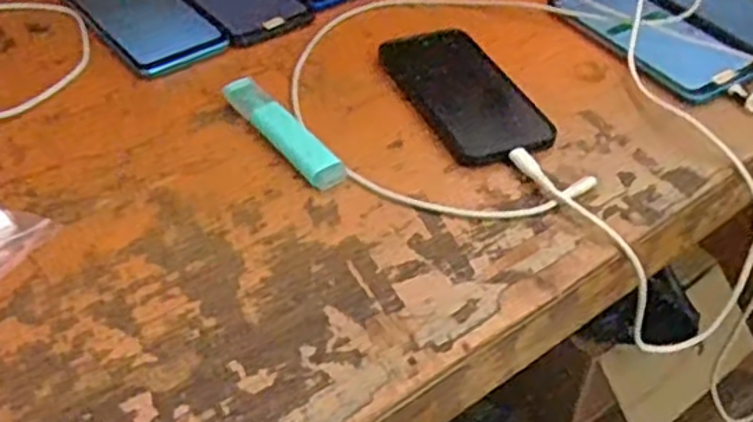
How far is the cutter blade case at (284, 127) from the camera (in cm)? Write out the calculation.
Edge pixels: (233, 81), (337, 184)
True size across the view ≈ 9.5 cm
Apparent size = √((337 - 233)² + (184 - 81)²) = 146 px
Focal length ≈ 790 px
Depth = focal length × true size / apparent size = 790 × 9.5 / 146 = 51.4 cm
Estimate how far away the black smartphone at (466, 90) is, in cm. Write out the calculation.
Edge pixels: (396, 38), (507, 159)
True size across the view ≈ 11.5 cm
Apparent size = √((507 - 396)² + (159 - 38)²) = 164 px
Depth = focal length × true size / apparent size = 790 × 11.5 / 164 = 55.4 cm
